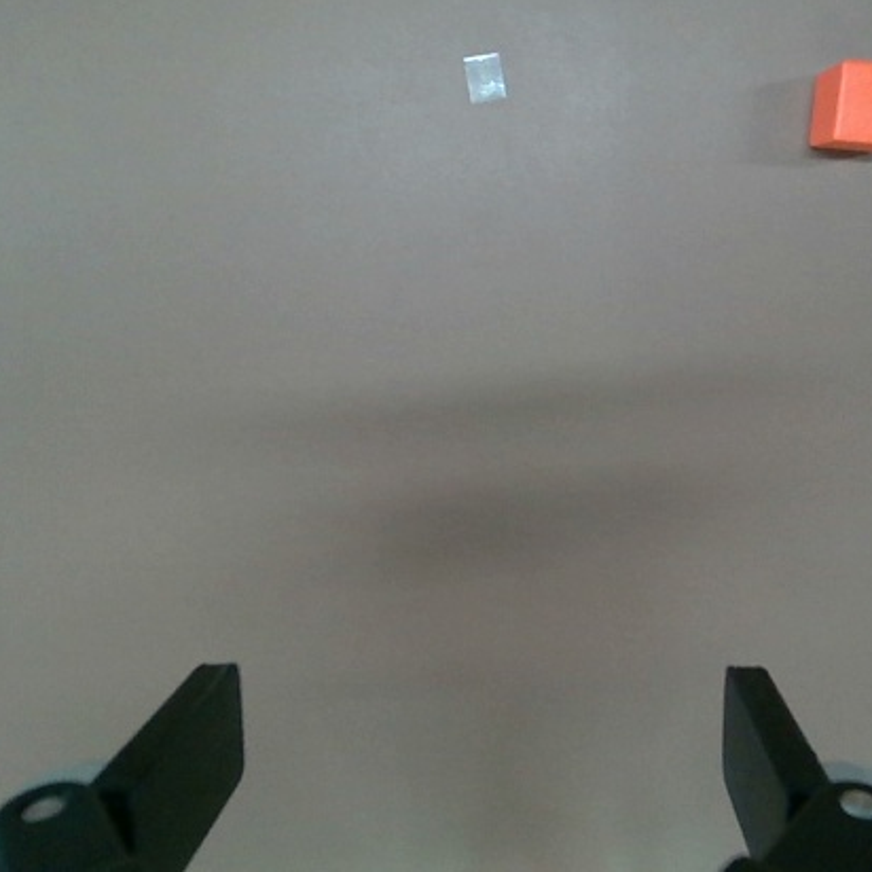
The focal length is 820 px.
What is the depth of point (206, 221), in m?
0.56
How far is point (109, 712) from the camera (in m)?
0.63
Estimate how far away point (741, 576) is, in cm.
62.5
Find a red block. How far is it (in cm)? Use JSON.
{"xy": [862, 98], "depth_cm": 50.9}
